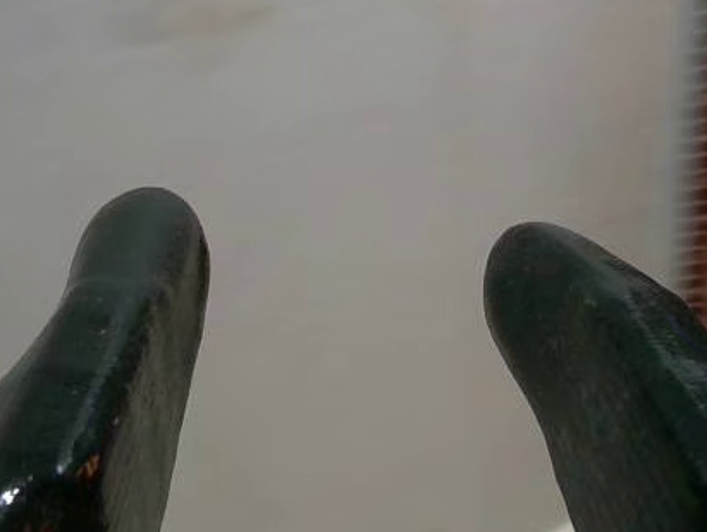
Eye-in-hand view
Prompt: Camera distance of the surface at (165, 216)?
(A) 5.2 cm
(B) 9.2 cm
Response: (B) 9.2 cm

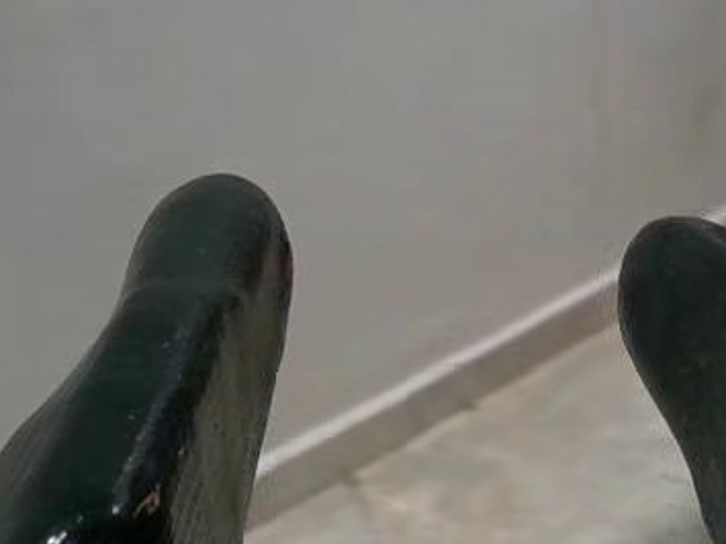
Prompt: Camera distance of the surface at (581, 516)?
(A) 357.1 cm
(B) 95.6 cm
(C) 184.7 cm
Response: (B) 95.6 cm

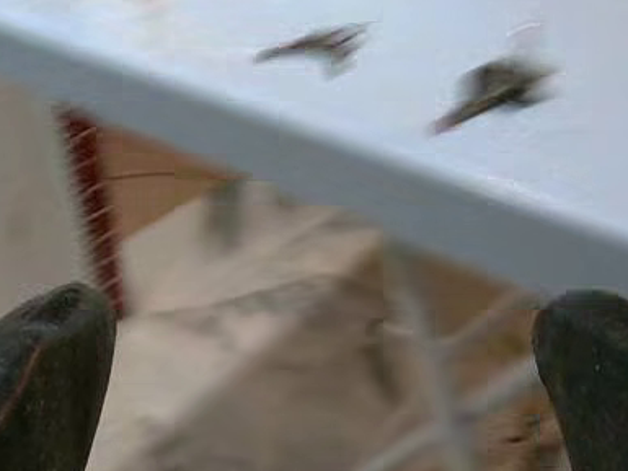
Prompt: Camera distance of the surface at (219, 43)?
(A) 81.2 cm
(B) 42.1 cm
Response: (B) 42.1 cm

